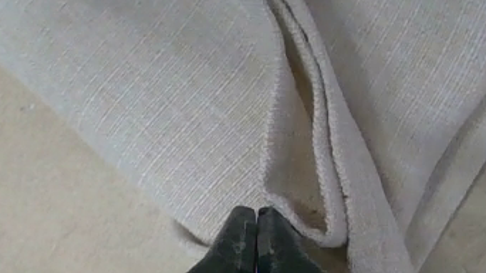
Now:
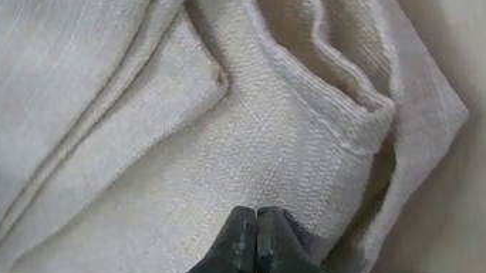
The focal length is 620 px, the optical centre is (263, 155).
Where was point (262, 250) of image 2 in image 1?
on the gripper
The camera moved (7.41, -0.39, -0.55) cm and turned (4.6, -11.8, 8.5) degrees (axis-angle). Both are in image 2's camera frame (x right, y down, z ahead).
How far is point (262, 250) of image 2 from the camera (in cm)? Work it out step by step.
Match in image 1: it moves with the camera, so can't triangulate
Depth by eye ≈ 11.3 cm
